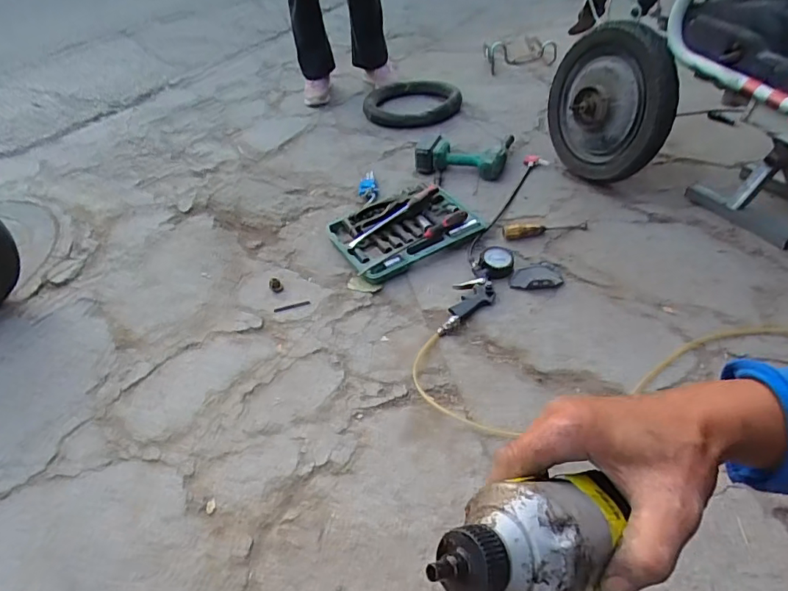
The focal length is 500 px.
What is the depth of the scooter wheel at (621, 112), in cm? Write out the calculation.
Endpoints: (613, 20), (613, 182)
Actual span ≈ 39.9 cm
Apparent span = 182 - 20 = 162 px
Depth = focal length · actual span / apparent span = 500 · 39.9 / 162 = 123.1 cm
